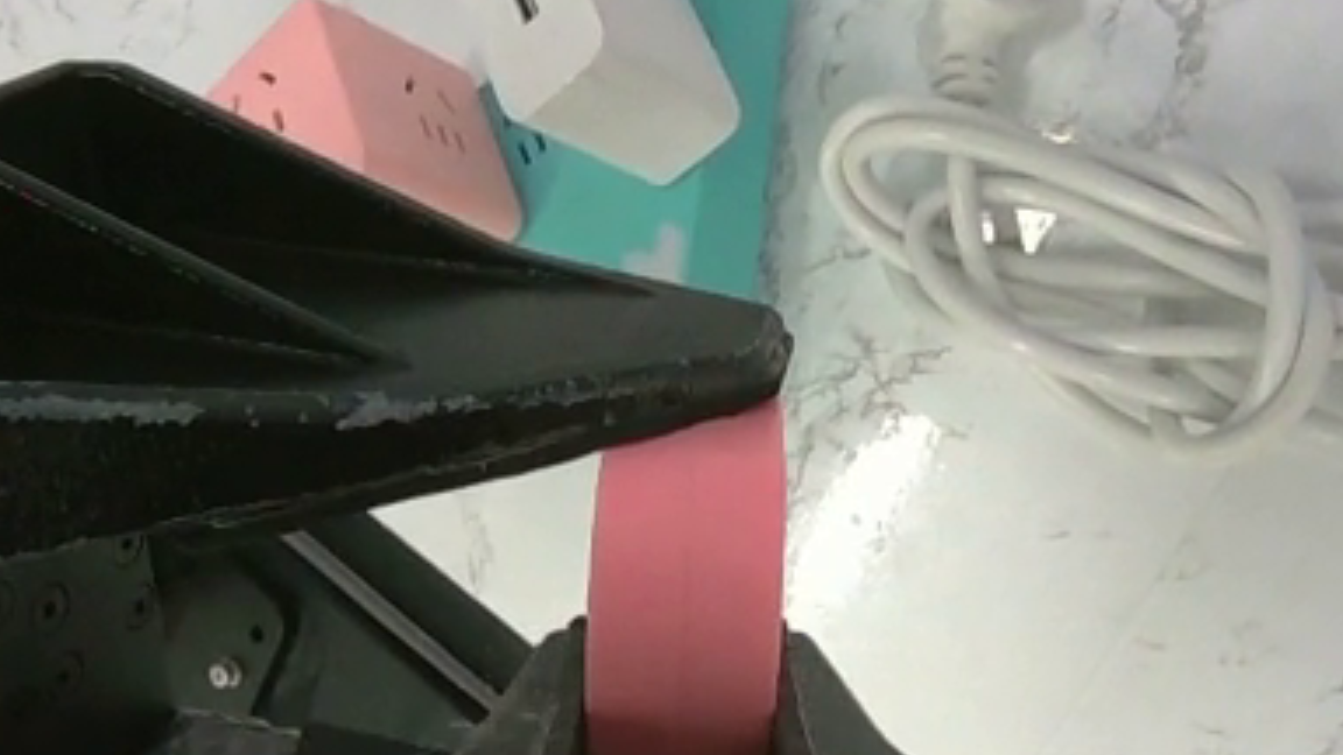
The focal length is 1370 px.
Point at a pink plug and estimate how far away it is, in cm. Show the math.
Position in the image: (334, 82)
Edges: (255, 43), (505, 168)
Span in the image = sqrt((505 - 255)**2 + (168 - 43)**2) = 280 px
True span ~ 7.1 cm
Depth = focal length * true span / span in the image = 1370 * 7.1 / 280 = 34.7 cm
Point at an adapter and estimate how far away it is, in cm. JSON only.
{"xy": [589, 36], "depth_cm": 29.6}
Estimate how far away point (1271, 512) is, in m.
0.33
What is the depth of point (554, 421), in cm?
11.9
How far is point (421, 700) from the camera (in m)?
0.46
